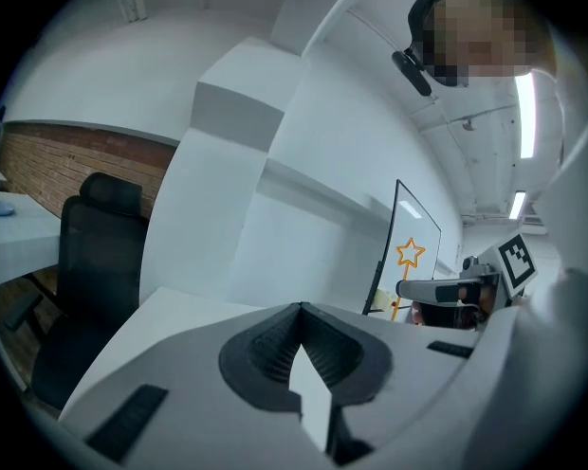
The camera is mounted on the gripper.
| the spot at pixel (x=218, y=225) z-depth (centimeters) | 56.0 |
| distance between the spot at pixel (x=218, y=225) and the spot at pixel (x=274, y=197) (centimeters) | 37.5 |
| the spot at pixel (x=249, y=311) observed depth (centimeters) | 57.9 |
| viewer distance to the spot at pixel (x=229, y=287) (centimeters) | 74.8 |
